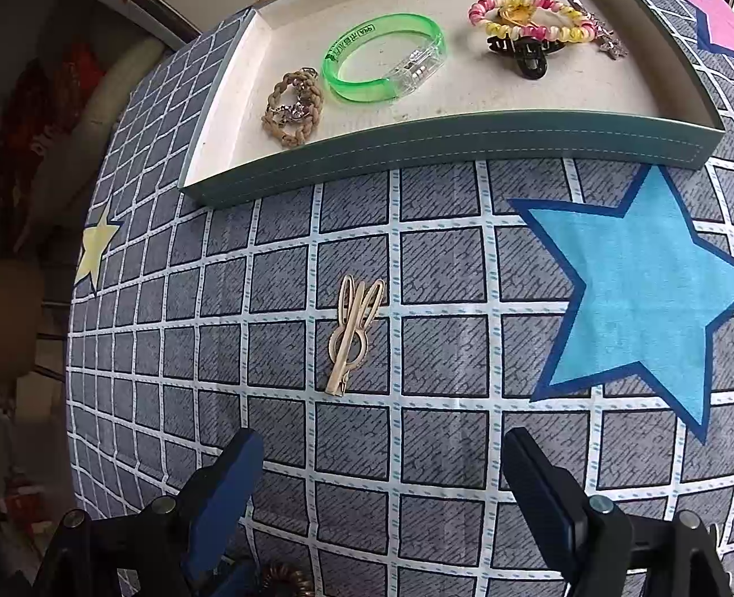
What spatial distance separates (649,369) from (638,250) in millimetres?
51

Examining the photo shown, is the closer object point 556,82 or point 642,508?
point 642,508

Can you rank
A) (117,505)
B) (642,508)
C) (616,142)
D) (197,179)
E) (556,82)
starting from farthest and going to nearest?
(117,505), (197,179), (556,82), (616,142), (642,508)

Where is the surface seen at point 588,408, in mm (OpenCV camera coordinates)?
(88, 41, 113)

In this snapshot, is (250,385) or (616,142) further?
(250,385)

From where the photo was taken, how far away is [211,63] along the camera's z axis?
0.29 meters

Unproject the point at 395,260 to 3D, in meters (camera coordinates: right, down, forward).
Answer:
(0.013, -0.017, 0.158)

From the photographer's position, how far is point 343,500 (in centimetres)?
14.4

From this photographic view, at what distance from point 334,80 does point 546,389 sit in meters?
0.19

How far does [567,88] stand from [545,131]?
0.180 feet

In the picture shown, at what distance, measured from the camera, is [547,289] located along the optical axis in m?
0.13

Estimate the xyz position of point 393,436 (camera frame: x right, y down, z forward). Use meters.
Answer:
(0.011, 0.059, 0.142)

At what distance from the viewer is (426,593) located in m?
0.12

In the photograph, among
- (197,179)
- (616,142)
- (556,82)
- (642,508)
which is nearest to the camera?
(642,508)

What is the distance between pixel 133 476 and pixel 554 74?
0.40 metres

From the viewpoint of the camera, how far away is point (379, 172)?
17.2 cm

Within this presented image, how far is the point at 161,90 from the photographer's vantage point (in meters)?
0.33

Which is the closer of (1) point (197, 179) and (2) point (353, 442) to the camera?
(2) point (353, 442)

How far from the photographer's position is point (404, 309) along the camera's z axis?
0.15 meters

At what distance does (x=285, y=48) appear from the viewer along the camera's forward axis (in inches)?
9.16

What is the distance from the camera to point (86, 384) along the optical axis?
26.9cm

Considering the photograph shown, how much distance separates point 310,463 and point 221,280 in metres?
0.12

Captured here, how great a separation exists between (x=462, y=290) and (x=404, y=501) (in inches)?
3.74
